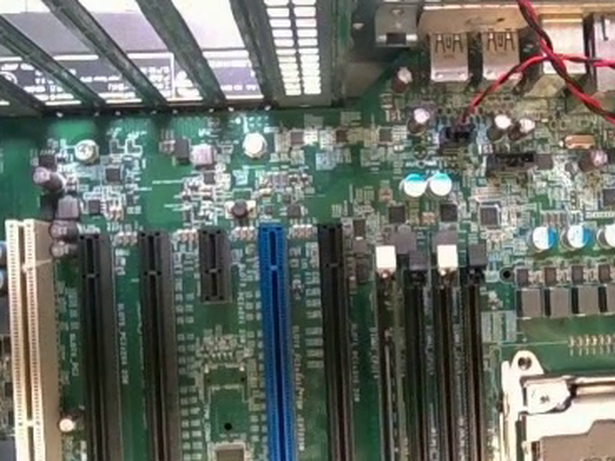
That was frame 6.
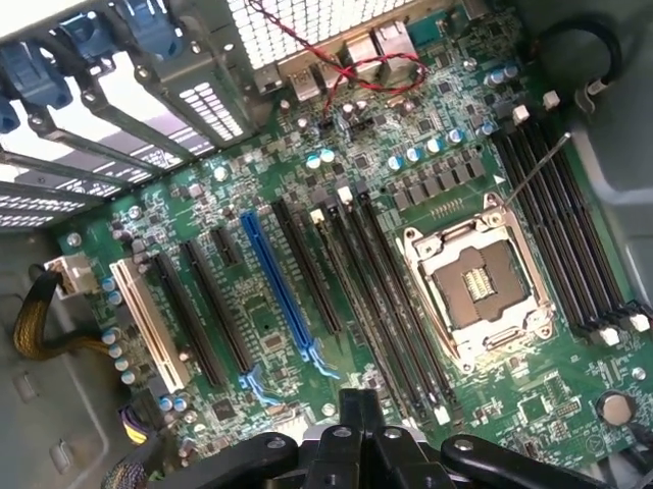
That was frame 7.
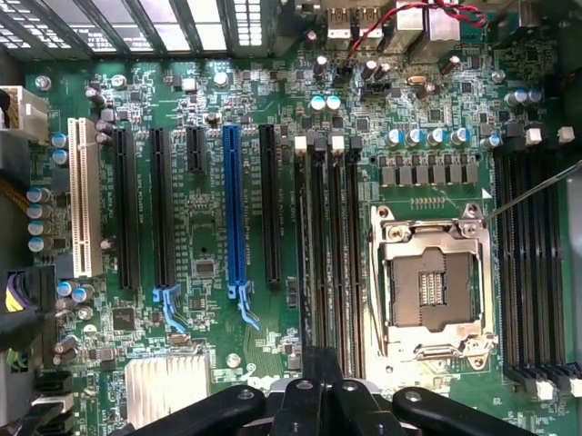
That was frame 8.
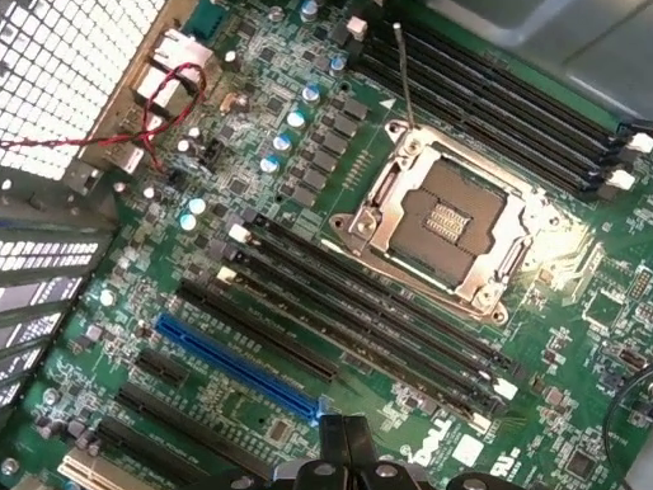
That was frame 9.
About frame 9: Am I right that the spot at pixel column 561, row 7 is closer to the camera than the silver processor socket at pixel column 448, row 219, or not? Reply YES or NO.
YES
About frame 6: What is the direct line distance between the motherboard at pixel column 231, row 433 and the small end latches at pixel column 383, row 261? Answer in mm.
Approximately 83 millimeters
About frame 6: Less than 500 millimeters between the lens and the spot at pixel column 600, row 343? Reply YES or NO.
YES
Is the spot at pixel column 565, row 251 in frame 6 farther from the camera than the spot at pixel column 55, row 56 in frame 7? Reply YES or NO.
YES
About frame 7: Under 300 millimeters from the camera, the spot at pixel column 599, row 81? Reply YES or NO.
YES
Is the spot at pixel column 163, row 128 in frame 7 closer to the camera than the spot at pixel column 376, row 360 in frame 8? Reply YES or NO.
YES
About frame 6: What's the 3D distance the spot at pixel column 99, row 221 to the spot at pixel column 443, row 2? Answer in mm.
Approximately 138 millimeters
